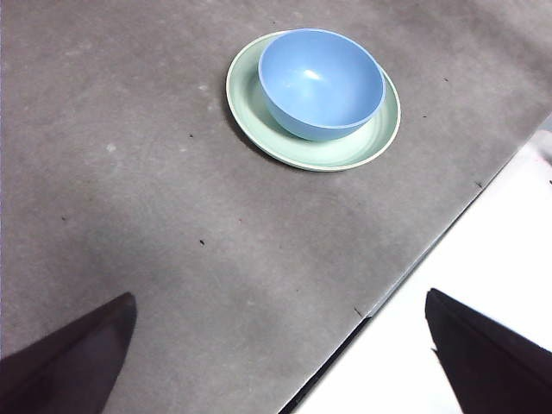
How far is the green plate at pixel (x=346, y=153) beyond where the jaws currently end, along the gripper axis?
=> 325 millimetres.
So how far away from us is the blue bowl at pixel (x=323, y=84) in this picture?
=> 472 millimetres.
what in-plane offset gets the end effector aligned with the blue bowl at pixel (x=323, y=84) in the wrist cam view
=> 48 millimetres right; 45 millimetres up.
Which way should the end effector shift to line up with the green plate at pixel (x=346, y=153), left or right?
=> Right.
